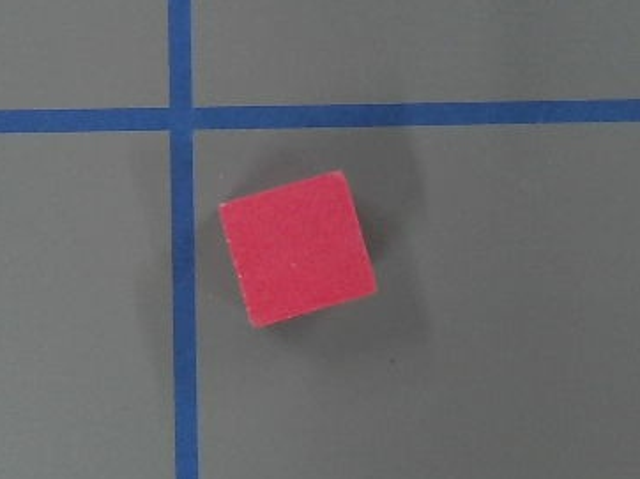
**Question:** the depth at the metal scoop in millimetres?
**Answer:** Not visible.

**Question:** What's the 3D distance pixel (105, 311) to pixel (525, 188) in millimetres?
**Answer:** 192

